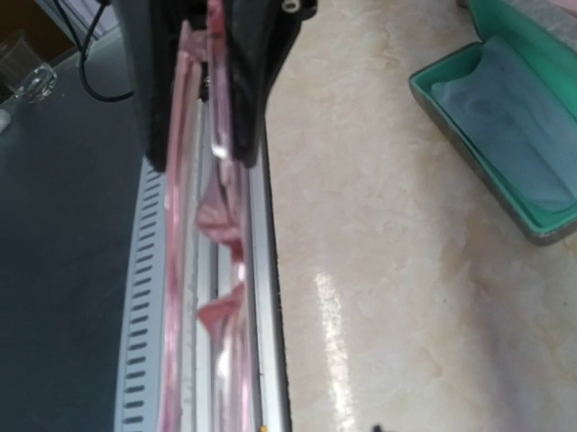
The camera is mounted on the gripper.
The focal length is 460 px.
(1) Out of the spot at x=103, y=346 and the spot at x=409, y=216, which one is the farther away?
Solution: The spot at x=103, y=346, it's more distant.
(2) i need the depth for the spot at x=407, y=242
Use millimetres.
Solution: Depth: 278 millimeters.
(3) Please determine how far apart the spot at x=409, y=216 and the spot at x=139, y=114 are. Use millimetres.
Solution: Roughly 209 millimeters.
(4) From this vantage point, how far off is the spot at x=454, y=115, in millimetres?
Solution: Looks like 300 millimeters.
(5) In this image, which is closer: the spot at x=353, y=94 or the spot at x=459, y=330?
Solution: It looks like the spot at x=459, y=330 is nearer.
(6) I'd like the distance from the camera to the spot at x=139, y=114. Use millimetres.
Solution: Roughly 115 millimeters.
